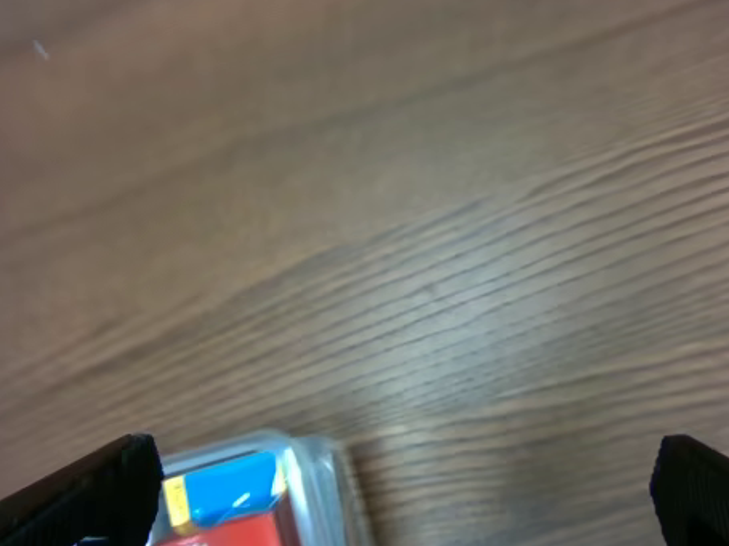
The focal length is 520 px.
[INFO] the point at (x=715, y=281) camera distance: 11.3 inches
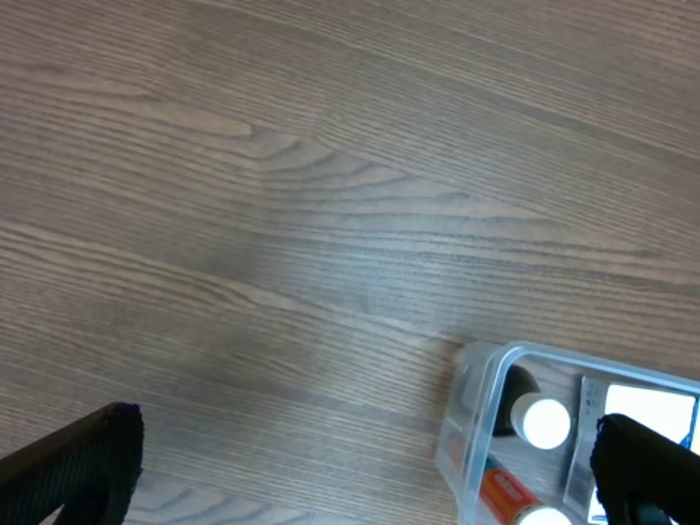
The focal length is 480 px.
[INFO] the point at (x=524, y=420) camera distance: 10.9 inches
